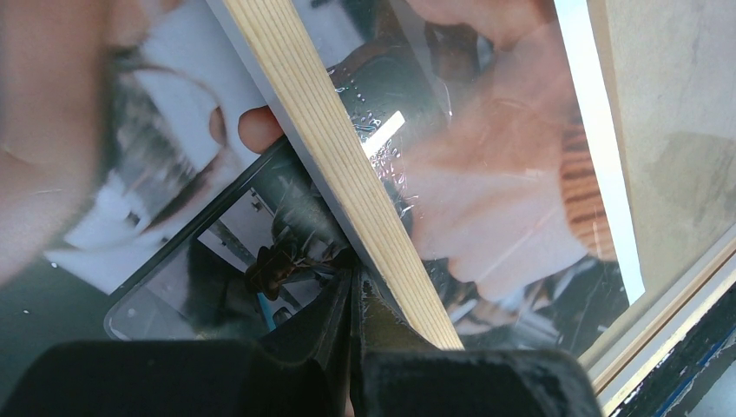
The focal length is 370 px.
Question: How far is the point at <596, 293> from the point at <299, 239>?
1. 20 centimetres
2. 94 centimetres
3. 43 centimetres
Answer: 1

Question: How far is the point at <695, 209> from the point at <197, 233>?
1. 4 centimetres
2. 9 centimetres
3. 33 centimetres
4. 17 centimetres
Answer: 3

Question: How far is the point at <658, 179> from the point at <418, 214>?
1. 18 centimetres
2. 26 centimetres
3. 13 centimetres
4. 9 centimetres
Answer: 1

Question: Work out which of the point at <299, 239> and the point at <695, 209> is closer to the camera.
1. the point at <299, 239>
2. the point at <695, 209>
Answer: 1

